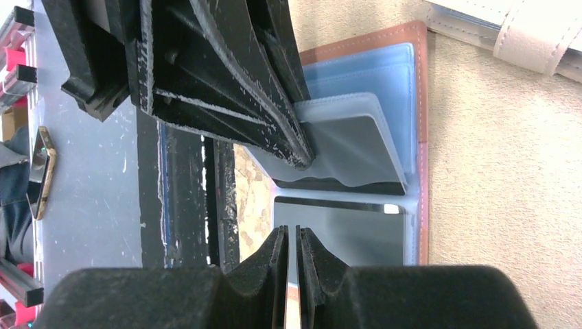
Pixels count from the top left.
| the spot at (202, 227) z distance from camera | 26 cm |
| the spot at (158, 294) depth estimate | 3 cm |
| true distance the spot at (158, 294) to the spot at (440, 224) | 14 cm |
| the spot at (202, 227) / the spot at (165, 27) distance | 19 cm |
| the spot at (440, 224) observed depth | 14 cm |
